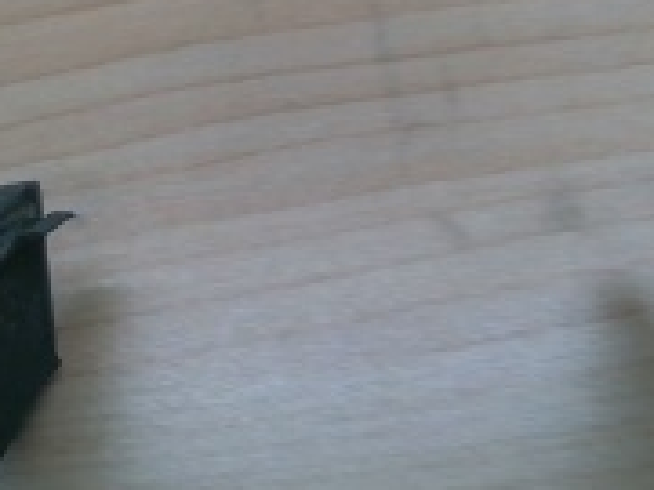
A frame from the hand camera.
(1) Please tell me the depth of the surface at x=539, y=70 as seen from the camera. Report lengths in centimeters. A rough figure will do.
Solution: About 13 centimeters.
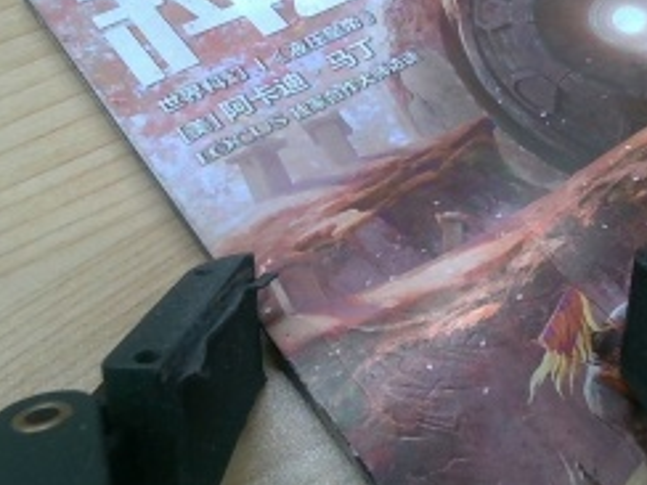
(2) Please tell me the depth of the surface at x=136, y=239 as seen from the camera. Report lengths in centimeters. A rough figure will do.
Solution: About 13 centimeters.
